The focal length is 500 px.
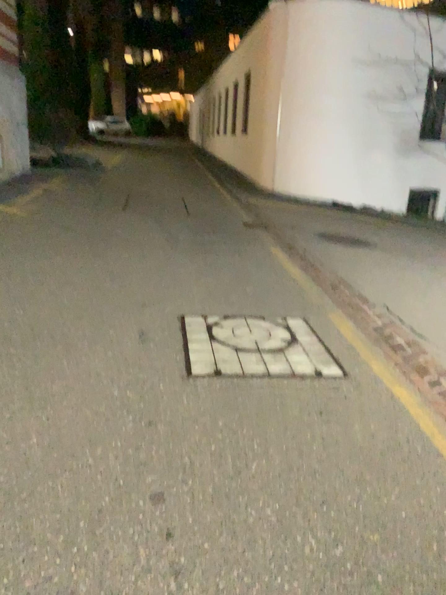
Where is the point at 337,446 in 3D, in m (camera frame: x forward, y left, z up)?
(2.67, -0.62, -0.84)

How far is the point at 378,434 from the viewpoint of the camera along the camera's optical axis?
281 cm

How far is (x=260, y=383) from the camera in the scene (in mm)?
3271

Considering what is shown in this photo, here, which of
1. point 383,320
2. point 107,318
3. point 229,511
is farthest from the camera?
point 383,320

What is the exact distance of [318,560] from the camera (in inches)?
77.0

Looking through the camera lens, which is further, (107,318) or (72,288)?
(72,288)

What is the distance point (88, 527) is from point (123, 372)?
1356 mm

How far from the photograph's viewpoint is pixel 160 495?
222 centimetres

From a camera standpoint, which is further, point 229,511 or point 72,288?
point 72,288

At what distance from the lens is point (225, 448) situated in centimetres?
259

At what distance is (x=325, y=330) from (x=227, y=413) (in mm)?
1597

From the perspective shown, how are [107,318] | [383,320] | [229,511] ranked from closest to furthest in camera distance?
[229,511], [107,318], [383,320]

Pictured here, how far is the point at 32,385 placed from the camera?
3.03m

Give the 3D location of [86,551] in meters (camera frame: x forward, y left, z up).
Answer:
(1.90, 0.52, -1.00)

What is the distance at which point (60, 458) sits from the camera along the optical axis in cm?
242

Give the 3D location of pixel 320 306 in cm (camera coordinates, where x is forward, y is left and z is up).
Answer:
(477, -95, -15)

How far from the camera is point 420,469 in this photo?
2.55m

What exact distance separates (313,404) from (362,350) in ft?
3.22

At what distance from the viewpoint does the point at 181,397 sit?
3.05m

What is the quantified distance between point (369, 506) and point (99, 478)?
1244 millimetres

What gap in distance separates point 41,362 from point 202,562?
1895mm

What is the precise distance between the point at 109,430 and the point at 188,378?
738 millimetres

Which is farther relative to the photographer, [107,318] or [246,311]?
[246,311]
